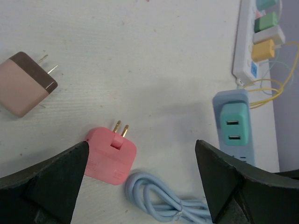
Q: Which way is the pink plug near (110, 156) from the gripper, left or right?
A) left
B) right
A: A
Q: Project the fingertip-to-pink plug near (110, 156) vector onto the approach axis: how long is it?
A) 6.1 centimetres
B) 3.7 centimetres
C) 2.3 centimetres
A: C
